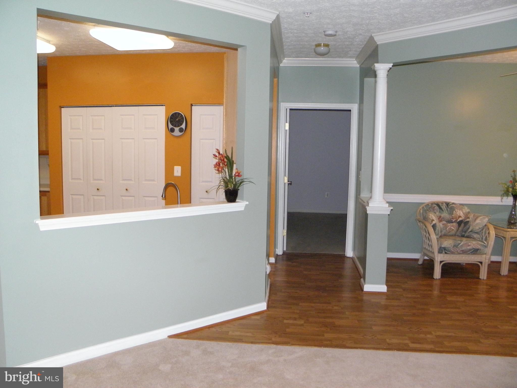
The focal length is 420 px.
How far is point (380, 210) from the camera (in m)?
4.45
